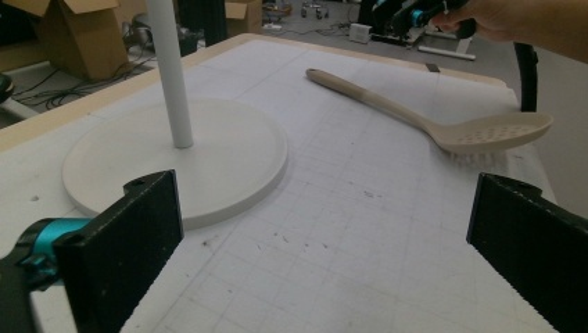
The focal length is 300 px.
the spot at <169, 56>/the spot at <425, 142> closer to camera ... The spot at <169, 56>.
the spot at <210, 240> observed depth ... 22 centimeters.
depth reading for the spot at <293, 201> ... 26 centimeters.
d_depth(the spot at <228, 140>, the spot at <237, 244>) ... 9 centimeters.
the spot at <192, 219> depth from viewpoint ... 23 centimeters.
the spot at <210, 240> distance from the spot at <169, 56> ... 15 centimeters.
the spot at <237, 244> to the spot at <425, 142> straight line ... 25 centimeters.
